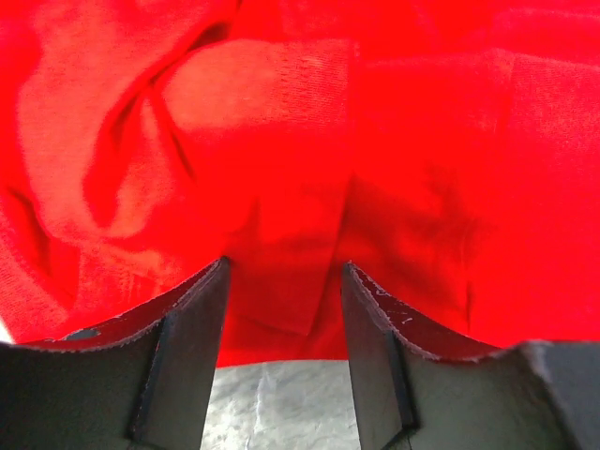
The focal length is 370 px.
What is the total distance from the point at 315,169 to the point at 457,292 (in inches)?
3.10

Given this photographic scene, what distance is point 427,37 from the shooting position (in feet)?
0.45

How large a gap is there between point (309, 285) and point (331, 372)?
0.05m

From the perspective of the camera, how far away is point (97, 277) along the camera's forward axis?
0.492ft

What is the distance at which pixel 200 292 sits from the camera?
4.26 inches

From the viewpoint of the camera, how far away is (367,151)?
135 mm

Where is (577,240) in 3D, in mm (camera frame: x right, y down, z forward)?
(110, 5, 143)

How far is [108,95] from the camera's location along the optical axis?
0.13m

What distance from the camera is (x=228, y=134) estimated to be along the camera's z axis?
129 millimetres

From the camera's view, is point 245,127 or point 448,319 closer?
point 245,127

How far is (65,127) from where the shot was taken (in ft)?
0.45

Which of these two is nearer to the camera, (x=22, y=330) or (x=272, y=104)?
(x=272, y=104)

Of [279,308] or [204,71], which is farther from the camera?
[279,308]

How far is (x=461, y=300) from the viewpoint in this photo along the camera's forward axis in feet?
0.50

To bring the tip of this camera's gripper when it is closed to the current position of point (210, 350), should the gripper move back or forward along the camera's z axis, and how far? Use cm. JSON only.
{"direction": "back", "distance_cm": 2.9}

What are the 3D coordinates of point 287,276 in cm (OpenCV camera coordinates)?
(-0.5, 2.0, 15.1)

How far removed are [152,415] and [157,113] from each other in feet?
0.33

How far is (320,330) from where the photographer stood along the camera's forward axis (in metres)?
0.16

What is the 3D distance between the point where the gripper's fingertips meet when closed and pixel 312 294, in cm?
1.7

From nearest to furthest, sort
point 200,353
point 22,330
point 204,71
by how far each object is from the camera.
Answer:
point 200,353 → point 204,71 → point 22,330

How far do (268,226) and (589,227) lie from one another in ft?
0.41

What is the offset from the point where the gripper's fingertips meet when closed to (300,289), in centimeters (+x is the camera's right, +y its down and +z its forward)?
(0.7, 0.8, 0.5)

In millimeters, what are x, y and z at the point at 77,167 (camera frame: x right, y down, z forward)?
(-83, -22, 136)

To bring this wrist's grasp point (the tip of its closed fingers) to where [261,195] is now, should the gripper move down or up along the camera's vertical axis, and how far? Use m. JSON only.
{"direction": "up", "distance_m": 0.030}

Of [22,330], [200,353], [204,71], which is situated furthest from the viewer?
[22,330]

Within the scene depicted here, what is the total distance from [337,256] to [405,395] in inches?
3.58
